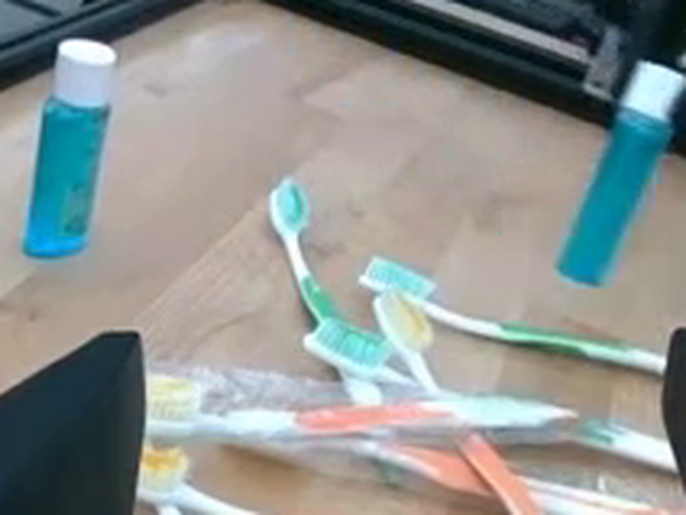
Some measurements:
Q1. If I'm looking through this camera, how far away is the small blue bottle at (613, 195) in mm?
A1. 428 mm

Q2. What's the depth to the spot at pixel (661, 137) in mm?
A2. 416 mm

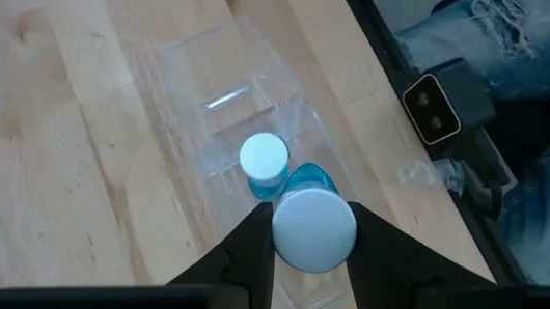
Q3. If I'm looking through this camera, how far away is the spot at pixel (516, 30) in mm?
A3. 482 mm

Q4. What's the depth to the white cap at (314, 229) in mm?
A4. 87 mm

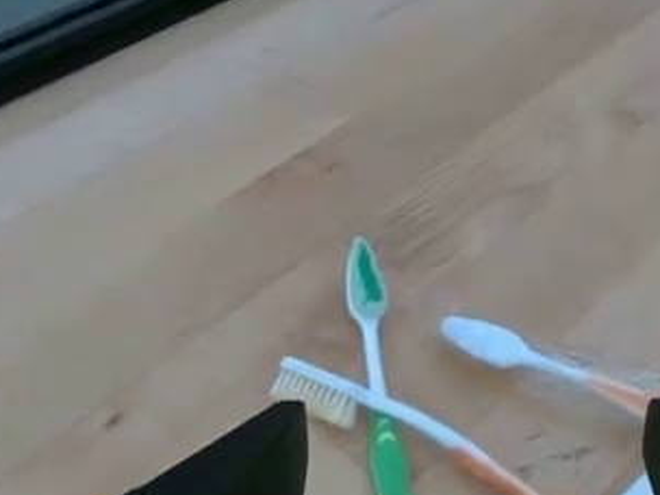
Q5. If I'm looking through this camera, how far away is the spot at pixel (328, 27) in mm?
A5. 379 mm

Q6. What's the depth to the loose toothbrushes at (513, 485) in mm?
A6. 221 mm

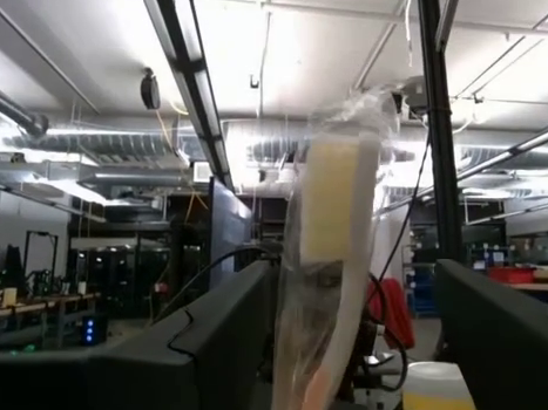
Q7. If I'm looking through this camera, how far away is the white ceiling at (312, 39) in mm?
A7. 3070 mm

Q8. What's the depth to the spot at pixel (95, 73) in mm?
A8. 3675 mm

